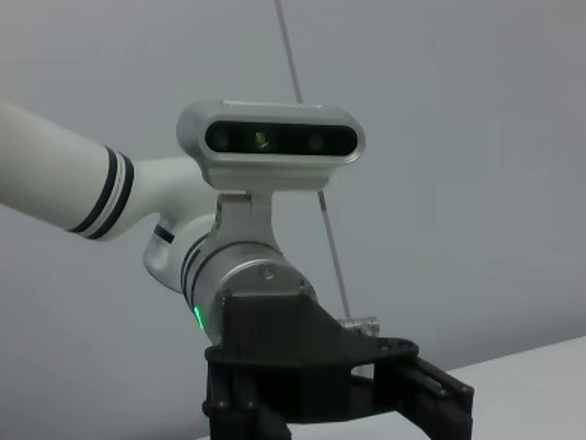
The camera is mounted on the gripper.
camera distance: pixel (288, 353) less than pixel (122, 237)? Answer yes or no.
Yes.
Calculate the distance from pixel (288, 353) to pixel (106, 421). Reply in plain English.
About 19.2 in apart.
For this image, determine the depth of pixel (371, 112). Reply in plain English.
Estimated at 34.5 in.
